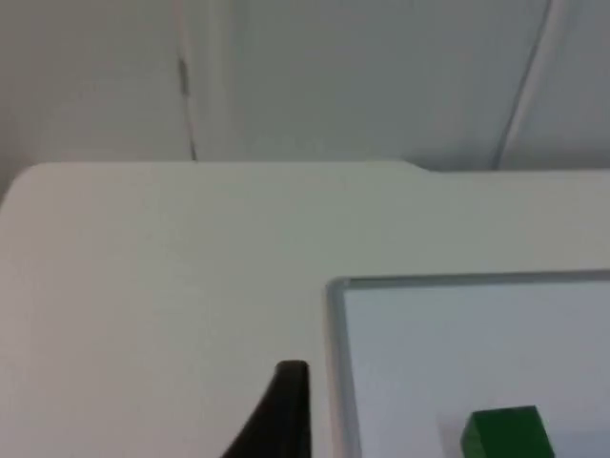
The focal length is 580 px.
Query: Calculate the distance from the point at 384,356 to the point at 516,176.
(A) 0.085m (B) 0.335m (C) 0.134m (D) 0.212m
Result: (B)
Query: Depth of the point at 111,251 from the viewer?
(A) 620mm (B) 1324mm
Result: (A)
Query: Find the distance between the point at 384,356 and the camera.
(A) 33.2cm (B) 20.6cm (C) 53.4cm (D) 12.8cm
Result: (C)
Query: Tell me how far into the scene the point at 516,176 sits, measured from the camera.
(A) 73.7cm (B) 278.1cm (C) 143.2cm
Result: (A)
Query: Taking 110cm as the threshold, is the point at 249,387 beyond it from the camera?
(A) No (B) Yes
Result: (A)
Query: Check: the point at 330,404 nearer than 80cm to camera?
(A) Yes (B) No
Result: (A)
